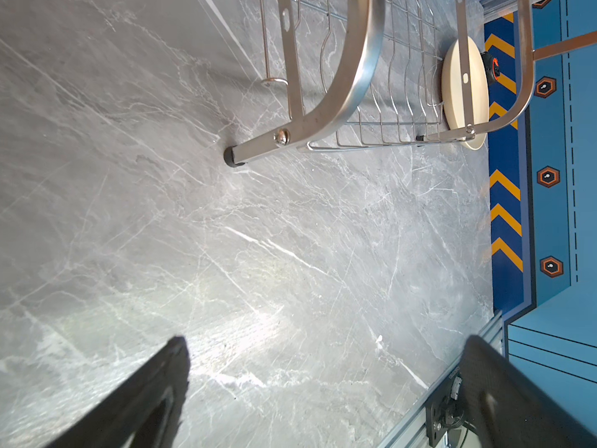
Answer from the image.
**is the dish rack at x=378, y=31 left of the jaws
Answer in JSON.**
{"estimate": false}

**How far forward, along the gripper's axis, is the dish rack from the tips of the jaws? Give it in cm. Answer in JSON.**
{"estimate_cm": 7.2}

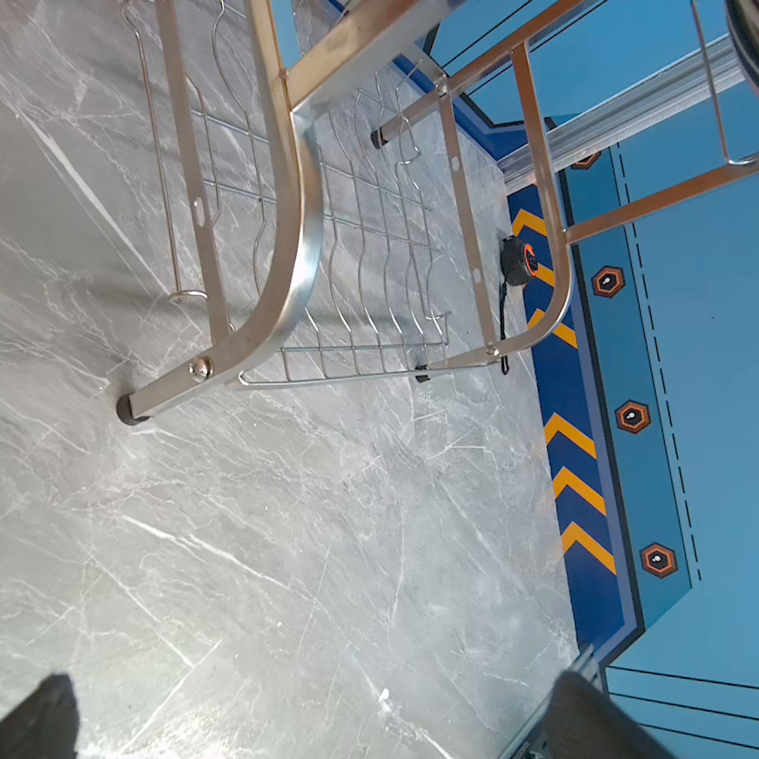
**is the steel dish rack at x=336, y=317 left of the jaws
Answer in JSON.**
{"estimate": false}

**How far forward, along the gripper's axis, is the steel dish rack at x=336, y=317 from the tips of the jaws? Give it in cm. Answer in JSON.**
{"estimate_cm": 33.9}

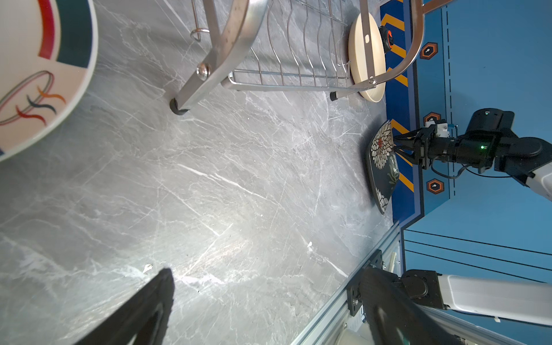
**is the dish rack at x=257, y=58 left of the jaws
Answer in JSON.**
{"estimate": true}

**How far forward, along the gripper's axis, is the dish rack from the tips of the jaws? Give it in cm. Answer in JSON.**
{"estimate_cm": 23.8}

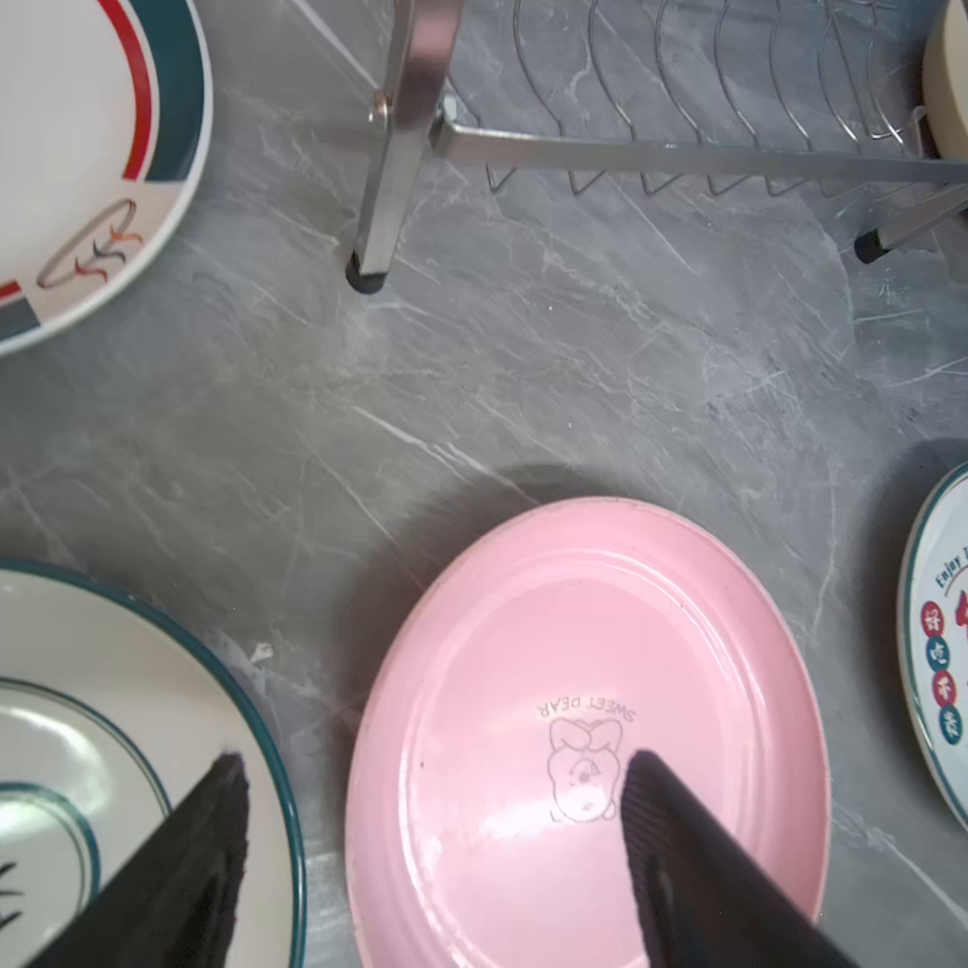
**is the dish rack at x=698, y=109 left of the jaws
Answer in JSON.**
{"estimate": false}

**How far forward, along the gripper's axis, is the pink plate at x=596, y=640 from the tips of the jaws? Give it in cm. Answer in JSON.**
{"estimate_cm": 11.7}

